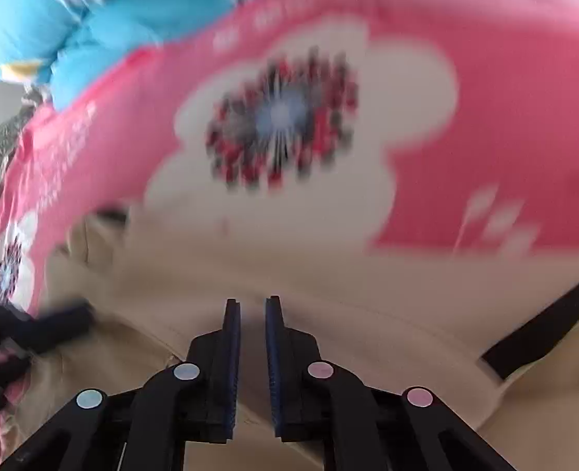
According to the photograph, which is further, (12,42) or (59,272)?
(12,42)

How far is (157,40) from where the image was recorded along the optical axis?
1.122 ft

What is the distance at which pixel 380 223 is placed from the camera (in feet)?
0.544

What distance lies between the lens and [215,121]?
0.260m

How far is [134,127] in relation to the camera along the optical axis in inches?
12.49

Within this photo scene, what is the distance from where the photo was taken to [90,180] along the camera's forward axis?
0.313m

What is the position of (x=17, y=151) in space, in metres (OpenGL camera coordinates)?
(-0.573, 0.180, -0.479)

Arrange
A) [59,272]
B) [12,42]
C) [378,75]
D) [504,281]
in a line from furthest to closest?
[12,42], [59,272], [378,75], [504,281]

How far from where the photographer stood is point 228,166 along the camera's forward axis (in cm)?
23.0

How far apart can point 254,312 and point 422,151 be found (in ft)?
0.425

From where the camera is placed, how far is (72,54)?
367 mm

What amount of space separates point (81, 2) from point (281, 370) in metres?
0.461

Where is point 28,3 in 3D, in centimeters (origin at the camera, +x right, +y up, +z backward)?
(-31.9, 29.9, -21.4)

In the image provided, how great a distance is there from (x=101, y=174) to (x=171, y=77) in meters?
0.144

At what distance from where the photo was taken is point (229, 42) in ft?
1.024

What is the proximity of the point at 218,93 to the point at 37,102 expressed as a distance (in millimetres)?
600

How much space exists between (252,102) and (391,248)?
6.65 inches

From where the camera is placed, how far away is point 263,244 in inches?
7.51

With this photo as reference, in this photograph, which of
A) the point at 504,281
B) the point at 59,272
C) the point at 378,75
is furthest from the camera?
the point at 59,272

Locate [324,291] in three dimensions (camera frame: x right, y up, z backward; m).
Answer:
(0.018, -0.029, -0.162)

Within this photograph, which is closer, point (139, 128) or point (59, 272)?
point (59, 272)

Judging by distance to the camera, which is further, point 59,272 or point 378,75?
point 59,272

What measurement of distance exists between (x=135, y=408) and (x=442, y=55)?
0.258 meters
